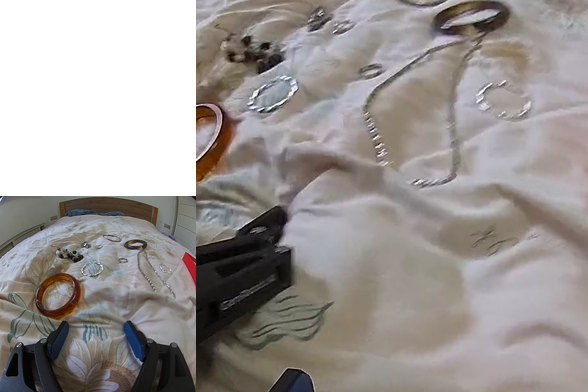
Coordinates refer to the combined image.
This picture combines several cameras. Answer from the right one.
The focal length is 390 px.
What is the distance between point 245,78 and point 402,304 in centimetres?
26.4

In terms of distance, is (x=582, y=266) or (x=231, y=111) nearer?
(x=582, y=266)

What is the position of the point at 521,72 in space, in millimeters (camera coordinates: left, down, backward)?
(-102, -106, -304)

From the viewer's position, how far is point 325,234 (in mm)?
210

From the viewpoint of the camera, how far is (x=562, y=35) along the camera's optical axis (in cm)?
34.1

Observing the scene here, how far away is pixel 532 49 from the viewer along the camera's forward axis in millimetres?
324

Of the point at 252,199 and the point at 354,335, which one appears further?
the point at 252,199

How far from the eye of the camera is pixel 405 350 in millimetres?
170

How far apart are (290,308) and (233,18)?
334mm

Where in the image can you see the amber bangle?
[201, 142]

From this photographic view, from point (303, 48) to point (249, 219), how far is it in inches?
7.34

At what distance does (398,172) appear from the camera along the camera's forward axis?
0.246 m

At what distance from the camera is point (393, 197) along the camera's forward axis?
223 millimetres

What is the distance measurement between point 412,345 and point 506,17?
312 mm

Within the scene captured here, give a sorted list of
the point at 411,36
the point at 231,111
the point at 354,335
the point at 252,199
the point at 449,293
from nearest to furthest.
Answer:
1. the point at 354,335
2. the point at 449,293
3. the point at 252,199
4. the point at 231,111
5. the point at 411,36

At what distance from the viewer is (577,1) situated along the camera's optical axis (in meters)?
0.393

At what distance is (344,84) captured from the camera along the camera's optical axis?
1.023 feet

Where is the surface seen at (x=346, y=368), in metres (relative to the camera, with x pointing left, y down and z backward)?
(0.022, 0.072, -0.157)
